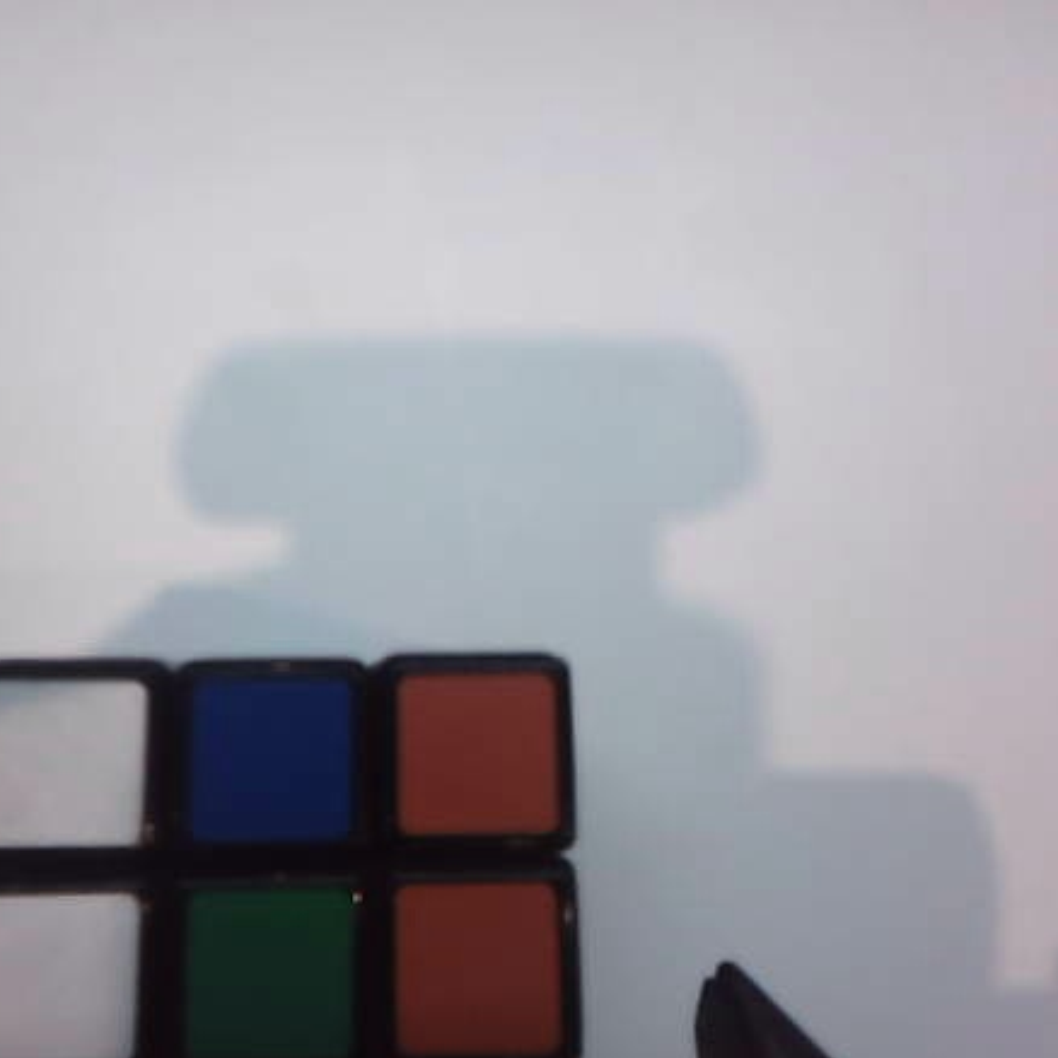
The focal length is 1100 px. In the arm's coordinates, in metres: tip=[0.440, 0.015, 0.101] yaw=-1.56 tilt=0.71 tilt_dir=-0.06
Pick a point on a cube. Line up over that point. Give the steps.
Cube: pixel (269, 897)
Spot straight below the gripper: (299, 993)
Error right in the picture: about -0.003 m
Error up in the picture: about 0.008 m
Picture right, in the arm's axes = (cos(yaw), sin(yaw)) = (cos(-1.56), sin(-1.56)) = (0.011, -1.000)
Picture up, in the arm's axes = (-sin(yaw), cos(yaw)) = (1.000, 0.011)
Move = error right * picture right + error up * picture up = -0.003 * (0.011, -1.000) + 0.008 * (1.000, 0.011) = (0.008, 0.003) m
Target = tip + move = (0.440, 0.015) + (0.008, 0.003) = (0.448, 0.018) m
Distance to move = sqrt(0.008^2 + 0.003^2) = 0.009 m
Lined up already (within 0.02 m)? 0.009 < 0.02, so yes
